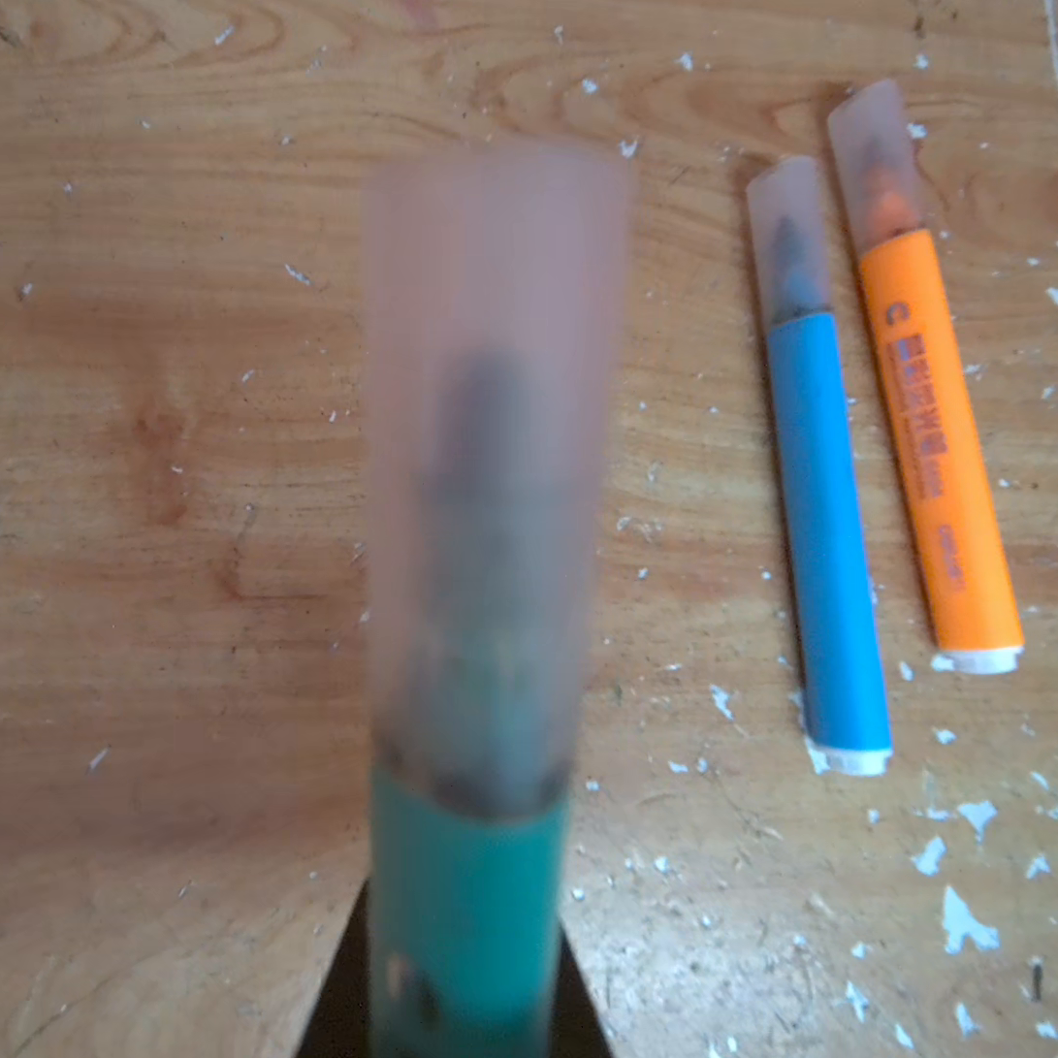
**Where should a text box go to avoid covering the blue pen near x=845, y=686, right or left?**
Left

**After a pan to centre the blue pen near x=845, y=686 that goes twice as far as needed, on which side of centre does the blue pen near x=845, y=686 end up, left or right?**
Left

**If the orange pen near x=897, y=257 were pushed a little toward the left edge of the frame, would it get farther from the centre?**
No

**With pixel rows counted downward from the top edge, which has the smaller row number, the orange pen near x=897, y=257 or the blue pen near x=845, y=686?**
The orange pen

